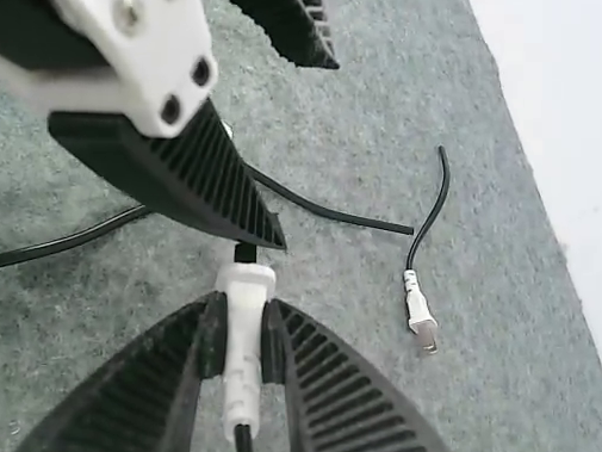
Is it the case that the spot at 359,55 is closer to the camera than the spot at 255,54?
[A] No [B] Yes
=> [A] No
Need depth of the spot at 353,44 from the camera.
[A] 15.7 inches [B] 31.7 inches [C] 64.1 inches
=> [A] 15.7 inches
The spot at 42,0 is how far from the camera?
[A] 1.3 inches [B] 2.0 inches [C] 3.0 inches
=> [C] 3.0 inches
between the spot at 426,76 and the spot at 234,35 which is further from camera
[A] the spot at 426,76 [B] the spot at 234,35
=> [A] the spot at 426,76
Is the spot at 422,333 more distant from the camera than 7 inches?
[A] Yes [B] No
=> [A] Yes
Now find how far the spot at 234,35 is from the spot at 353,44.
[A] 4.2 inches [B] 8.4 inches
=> [A] 4.2 inches
